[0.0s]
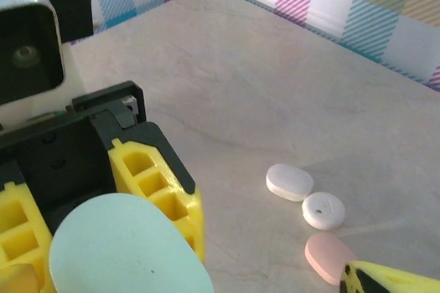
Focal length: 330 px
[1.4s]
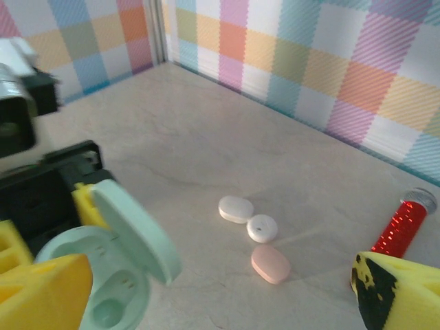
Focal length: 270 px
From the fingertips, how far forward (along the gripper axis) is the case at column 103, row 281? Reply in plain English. The remaining forward travel before the fingers are even with the case at column 103, row 281 is 1.8 centimeters.
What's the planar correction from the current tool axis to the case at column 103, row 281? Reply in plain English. To line the gripper up with the case at column 103, row 281, it should move 5.3 centimeters to the left and 2.9 centimeters down.
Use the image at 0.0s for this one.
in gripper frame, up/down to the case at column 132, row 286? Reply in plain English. The vertical component of the case at column 132, row 286's offset from the gripper axis, in the wrist image, is 0.3 centimeters down.
